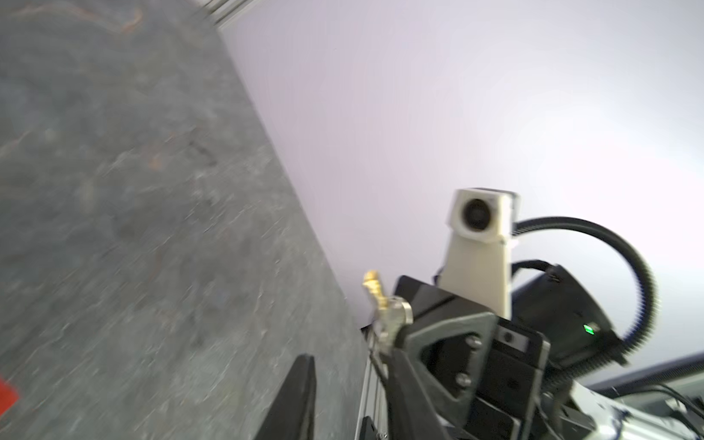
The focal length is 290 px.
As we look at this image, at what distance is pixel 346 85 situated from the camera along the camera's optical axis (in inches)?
23.01

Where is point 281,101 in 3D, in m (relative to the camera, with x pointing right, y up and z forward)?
(-0.151, 0.236, 0.602)

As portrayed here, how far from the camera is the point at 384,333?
0.139 meters

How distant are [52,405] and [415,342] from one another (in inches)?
7.45

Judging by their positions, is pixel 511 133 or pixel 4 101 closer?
pixel 4 101

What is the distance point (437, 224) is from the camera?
2.031ft

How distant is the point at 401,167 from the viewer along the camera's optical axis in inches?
23.79

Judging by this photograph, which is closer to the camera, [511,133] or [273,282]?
[273,282]

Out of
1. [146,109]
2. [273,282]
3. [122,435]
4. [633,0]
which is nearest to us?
[122,435]

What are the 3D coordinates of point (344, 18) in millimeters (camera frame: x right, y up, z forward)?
(-15, 378, 561)

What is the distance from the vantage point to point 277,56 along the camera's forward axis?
0.587 m

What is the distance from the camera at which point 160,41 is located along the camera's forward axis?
35.9cm

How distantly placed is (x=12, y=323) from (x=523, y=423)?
27.8cm

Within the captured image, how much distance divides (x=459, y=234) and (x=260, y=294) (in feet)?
0.795

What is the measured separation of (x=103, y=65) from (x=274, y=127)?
359 mm

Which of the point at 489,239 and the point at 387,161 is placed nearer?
the point at 489,239

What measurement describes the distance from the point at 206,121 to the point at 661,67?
771 millimetres

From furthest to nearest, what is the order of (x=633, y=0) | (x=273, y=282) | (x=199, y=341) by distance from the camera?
(x=633, y=0), (x=273, y=282), (x=199, y=341)

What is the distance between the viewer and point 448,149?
1.926ft

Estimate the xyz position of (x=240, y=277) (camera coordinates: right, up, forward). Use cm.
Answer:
(-12.5, -5.9, 32.3)

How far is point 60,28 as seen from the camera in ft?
0.770

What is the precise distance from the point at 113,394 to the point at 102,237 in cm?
9.8

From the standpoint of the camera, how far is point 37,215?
0.173 m
